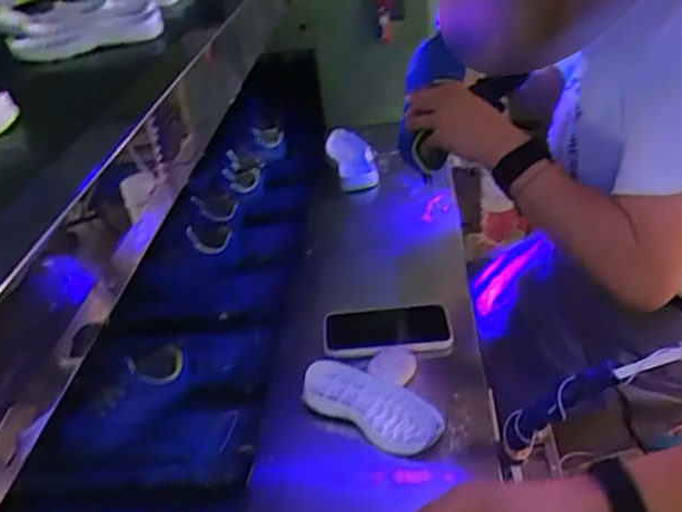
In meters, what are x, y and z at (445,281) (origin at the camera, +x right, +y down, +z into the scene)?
(0.183, 0.044, 1.101)

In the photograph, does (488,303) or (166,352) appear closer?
(166,352)

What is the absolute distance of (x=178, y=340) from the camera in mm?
922

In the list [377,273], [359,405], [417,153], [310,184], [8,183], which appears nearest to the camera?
[8,183]

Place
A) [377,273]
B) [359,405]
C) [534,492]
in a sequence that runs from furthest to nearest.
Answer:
[377,273]
[359,405]
[534,492]

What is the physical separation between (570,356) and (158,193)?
877 millimetres

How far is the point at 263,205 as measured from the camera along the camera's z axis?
1.234 meters

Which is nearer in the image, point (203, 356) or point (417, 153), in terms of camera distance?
point (417, 153)

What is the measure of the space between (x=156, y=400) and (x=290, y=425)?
180 millimetres

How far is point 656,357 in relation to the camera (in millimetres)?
504

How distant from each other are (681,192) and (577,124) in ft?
0.573

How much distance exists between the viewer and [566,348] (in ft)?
2.888

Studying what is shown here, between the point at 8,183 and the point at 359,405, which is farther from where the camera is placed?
the point at 359,405

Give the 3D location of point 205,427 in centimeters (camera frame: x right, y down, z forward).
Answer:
(-16.3, 20.6, 75.8)

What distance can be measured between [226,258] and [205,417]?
33.2 cm

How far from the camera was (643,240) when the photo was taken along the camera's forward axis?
2.069 ft

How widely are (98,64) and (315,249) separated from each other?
0.401 metres

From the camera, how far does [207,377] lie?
32.07 inches

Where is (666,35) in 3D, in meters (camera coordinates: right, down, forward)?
(0.308, -0.208, 0.595)

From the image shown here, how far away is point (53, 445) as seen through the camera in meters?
0.706

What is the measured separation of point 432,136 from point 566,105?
0.201m

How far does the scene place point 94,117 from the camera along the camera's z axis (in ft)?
3.378

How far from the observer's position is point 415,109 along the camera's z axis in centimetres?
74.7
